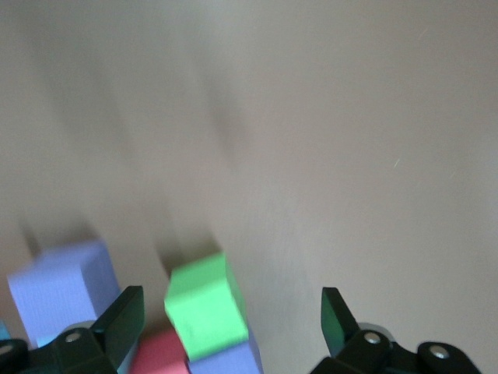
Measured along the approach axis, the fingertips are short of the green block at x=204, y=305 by 9.0 centimetres.
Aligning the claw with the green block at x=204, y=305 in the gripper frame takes 3.0 centimetres to the left and 4.4 centimetres down.
